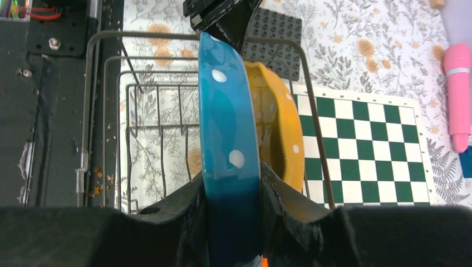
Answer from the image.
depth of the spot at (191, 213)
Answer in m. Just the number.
0.071
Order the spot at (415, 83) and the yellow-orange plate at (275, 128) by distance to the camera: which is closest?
yellow-orange plate at (275, 128)
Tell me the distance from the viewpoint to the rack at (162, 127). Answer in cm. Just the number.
35.0
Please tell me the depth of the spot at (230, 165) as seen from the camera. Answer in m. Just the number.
0.107
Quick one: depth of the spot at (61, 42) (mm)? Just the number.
340
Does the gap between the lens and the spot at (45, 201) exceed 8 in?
Yes
